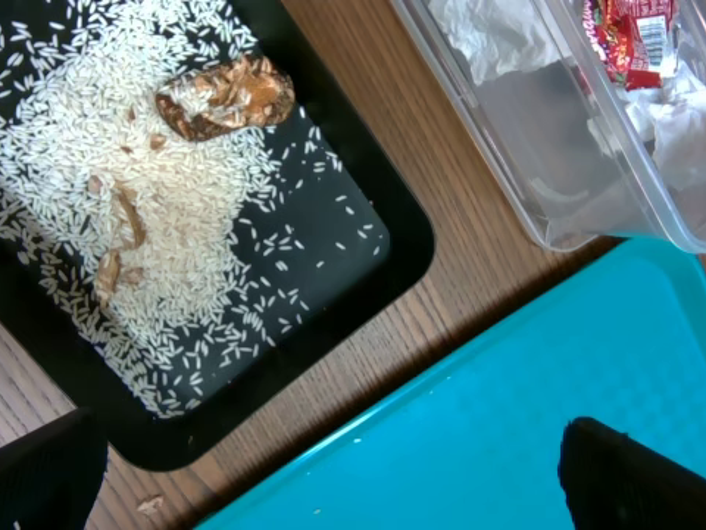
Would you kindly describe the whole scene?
A wooden-looking surface holds a black tray scattered with white, rice-like grains and some brown, crinkled pieces. A clear plastic container with crumpled white material and a red wrapper sits at the upper right, and a blue tray lies at the lower right. Dark gripper fingers show at the bottom corners.

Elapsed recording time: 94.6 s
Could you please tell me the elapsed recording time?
94.6 s

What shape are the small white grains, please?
They are small, elongated ovals.

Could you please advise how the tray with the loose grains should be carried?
Keep it level to avoid spills.

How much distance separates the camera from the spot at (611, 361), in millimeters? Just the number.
324

